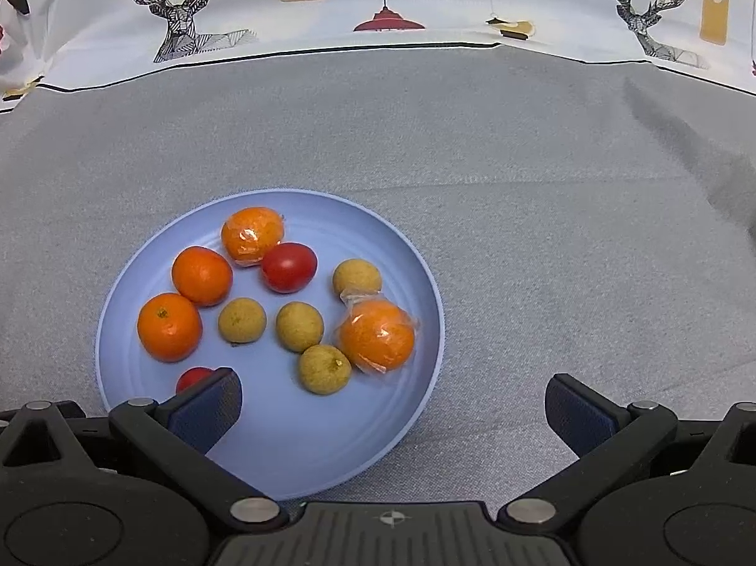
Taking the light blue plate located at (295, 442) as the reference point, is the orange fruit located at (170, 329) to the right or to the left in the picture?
left

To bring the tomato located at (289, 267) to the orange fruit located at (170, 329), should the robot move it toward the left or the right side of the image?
left

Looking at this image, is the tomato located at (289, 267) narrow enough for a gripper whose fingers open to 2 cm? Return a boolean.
false

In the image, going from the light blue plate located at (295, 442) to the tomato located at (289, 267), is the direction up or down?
up

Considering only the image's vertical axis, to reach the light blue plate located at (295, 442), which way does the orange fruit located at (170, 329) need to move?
down

